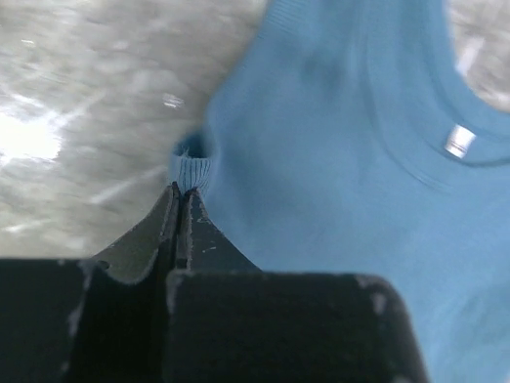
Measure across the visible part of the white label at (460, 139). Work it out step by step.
Real span ≈ 1.6 cm
Endpoints: (452, 153), (466, 129)
Span in the image = √((466 − 452)² + (153 − 129)²) = 28 px
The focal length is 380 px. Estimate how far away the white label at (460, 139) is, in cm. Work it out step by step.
Depth = focal length × real span ÷ span in the image = 380 × 1.6 ÷ 28 = 21.7 cm
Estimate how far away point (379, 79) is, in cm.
20.2
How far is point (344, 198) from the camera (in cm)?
22.1
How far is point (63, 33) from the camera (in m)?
0.168
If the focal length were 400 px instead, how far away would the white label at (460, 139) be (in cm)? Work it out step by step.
Depth = focal length × real span ÷ span in the image = 400 × 1.6 ÷ 28 = 22.9 cm
